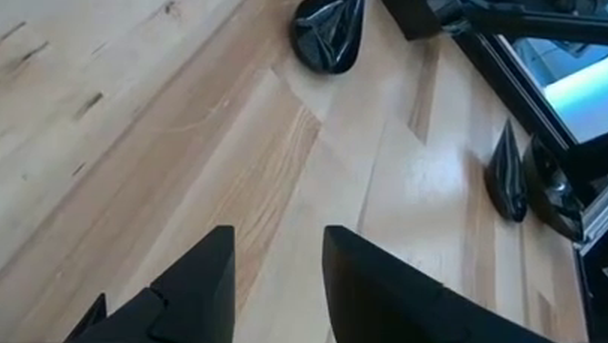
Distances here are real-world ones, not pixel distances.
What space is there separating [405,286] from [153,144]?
5.26 inches

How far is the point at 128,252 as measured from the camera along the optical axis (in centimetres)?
15.9

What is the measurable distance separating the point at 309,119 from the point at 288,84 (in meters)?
0.022

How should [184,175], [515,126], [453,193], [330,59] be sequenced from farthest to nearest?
[515,126]
[453,193]
[330,59]
[184,175]

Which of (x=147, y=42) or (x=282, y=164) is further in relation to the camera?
(x=282, y=164)

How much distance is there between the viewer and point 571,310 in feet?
1.459

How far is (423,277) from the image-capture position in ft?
0.271

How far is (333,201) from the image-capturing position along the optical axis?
0.257 metres

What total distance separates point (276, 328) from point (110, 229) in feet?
0.256

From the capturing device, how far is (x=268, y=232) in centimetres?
21.3

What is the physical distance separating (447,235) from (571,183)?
33.8 centimetres

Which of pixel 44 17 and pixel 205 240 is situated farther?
pixel 44 17

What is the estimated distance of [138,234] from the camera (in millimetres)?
164

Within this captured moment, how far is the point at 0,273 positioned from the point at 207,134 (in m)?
0.104

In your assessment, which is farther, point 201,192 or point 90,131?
point 201,192

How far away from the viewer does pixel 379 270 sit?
85mm

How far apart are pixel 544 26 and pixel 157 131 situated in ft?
1.496

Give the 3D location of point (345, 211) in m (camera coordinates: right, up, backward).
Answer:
(0.021, -0.021, -0.261)

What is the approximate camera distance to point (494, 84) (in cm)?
55.6

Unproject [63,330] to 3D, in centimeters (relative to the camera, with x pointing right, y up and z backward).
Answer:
(-7.0, -4.7, -13.4)

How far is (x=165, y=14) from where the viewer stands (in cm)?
22.1

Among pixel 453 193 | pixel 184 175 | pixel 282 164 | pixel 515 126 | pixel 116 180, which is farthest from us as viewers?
pixel 515 126

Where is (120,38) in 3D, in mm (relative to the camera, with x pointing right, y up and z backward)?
(-77, 56, -194)
